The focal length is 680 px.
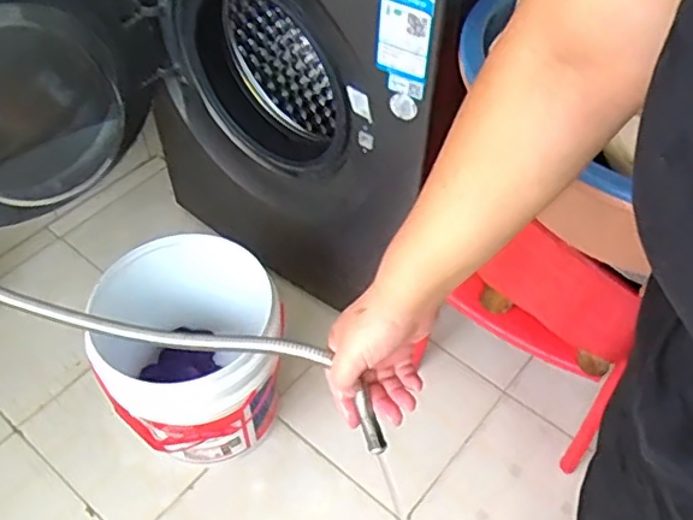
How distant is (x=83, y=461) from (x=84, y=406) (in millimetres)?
98

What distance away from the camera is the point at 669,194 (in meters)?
0.236

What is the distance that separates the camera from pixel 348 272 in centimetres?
112.4

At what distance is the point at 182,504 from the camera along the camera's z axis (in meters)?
1.101

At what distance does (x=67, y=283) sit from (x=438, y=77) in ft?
3.255

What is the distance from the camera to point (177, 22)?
40.98 inches

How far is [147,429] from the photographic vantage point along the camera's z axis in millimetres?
1005

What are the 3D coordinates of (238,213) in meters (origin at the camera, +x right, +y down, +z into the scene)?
(-0.203, -0.088, 1.294)

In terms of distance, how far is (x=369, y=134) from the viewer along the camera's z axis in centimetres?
93.2

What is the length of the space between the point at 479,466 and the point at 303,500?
0.296 meters

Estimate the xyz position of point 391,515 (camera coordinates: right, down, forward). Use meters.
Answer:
(0.072, 0.408, 1.086)

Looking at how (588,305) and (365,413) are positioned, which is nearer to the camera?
(365,413)

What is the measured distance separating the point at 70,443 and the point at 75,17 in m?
0.691

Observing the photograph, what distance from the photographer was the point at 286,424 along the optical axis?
116.2 cm

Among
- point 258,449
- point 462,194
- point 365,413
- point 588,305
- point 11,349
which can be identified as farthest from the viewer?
point 11,349

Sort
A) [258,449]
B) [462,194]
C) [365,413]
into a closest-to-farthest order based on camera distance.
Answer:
[462,194] < [365,413] < [258,449]

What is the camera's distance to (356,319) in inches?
19.90

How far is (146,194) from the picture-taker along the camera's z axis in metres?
1.565

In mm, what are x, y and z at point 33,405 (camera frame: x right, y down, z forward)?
(-557, 258, 1224)

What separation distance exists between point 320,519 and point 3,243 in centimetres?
87.8

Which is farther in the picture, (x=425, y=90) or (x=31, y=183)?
(x=31, y=183)

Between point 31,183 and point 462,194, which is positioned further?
point 31,183

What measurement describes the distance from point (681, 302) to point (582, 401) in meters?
1.036
